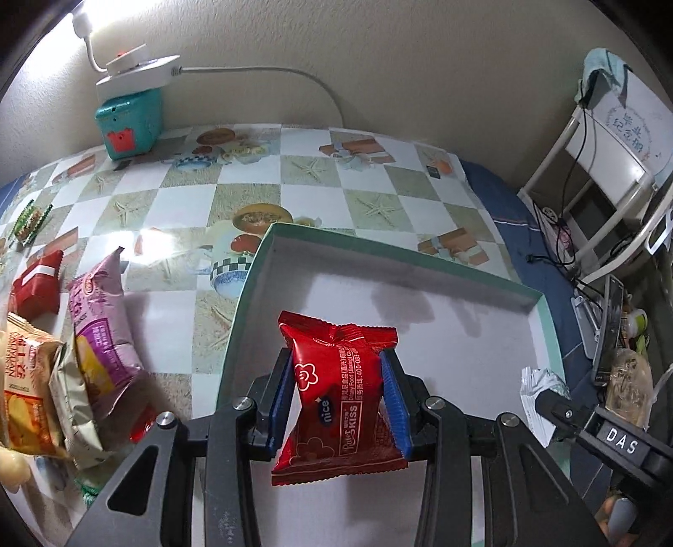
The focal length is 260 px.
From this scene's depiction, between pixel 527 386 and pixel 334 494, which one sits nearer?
pixel 334 494

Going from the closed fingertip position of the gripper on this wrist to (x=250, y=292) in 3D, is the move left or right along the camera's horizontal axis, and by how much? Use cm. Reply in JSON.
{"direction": "left", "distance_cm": 5.3}

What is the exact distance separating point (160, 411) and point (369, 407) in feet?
0.42

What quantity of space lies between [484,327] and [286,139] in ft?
1.04

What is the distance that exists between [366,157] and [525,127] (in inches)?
15.34

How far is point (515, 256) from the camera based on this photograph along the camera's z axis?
29.1cm

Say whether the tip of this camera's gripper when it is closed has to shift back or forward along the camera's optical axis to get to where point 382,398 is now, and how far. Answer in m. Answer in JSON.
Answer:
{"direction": "back", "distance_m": 0.025}

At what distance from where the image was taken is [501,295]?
23.0 cm

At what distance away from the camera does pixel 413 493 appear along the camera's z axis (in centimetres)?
12.7

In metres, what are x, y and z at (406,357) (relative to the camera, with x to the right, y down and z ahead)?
(0.052, 0.050, 0.179)

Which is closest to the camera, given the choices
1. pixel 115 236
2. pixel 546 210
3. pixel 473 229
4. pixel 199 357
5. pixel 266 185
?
pixel 199 357

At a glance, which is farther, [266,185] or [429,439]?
[266,185]

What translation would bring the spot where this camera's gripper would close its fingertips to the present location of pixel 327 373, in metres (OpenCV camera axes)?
(-0.003, -0.002, -0.031)

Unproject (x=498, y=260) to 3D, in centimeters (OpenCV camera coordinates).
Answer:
(20.0, -3.5, 27.1)

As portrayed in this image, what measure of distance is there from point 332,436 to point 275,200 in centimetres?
20.9

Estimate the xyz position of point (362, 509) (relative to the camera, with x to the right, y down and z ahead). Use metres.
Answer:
(0.017, 0.137, 0.117)

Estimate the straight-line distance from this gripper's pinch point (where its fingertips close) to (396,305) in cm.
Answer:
8.7

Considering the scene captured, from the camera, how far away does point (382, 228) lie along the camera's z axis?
24.4 centimetres

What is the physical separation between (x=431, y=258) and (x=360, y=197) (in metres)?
0.11

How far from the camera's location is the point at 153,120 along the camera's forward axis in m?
0.22

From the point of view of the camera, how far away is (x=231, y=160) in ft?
0.83

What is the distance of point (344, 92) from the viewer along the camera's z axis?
0.29 meters

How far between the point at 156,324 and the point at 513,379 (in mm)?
301

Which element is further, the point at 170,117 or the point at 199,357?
the point at 170,117

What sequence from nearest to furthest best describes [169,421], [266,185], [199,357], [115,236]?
[169,421] < [199,357] < [115,236] < [266,185]

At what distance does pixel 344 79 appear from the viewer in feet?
0.89

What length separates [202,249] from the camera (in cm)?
18.7
